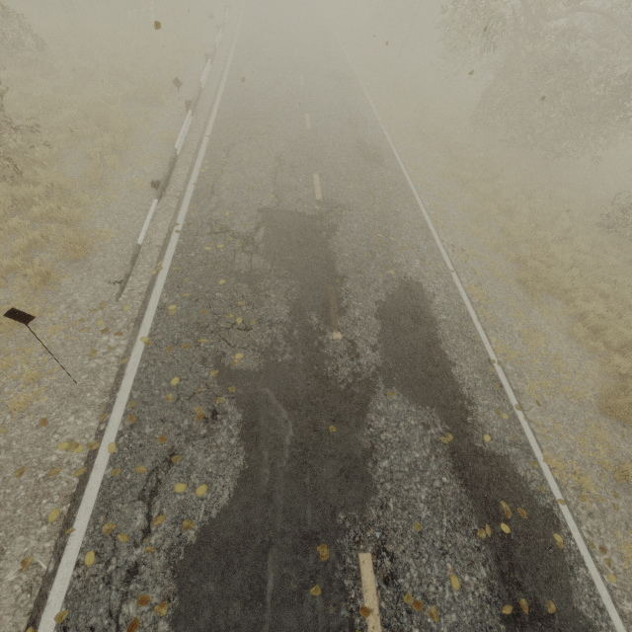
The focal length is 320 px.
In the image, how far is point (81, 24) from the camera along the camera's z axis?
15086mm

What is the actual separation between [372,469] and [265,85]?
1658 centimetres

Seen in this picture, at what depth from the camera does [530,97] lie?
47.1 ft

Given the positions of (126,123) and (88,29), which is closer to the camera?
(126,123)

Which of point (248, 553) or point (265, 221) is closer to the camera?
point (248, 553)

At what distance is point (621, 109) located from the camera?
12.5 meters

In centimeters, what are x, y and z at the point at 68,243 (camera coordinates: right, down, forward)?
(-500, -147, 638)

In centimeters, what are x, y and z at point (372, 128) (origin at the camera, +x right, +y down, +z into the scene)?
(252, -832, 1405)

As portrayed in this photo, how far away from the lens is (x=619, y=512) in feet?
18.4

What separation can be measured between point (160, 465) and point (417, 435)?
408 cm

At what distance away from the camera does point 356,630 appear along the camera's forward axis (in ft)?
12.3

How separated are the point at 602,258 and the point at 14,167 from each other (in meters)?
17.1

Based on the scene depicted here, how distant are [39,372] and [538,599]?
818cm

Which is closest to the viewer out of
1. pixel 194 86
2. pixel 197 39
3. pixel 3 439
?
pixel 3 439

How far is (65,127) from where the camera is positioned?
9570mm

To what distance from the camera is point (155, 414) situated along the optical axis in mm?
4922

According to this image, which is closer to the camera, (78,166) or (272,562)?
(272,562)

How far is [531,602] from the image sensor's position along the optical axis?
14.2ft

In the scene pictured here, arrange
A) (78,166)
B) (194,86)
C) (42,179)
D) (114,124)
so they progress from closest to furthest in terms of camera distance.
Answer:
(42,179)
(78,166)
(114,124)
(194,86)

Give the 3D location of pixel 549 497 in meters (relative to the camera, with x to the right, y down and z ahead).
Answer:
(3.96, 3.07, 5.36)

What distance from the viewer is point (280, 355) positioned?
5906mm

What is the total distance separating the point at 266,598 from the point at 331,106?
669 inches

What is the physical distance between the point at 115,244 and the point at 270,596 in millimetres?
7253
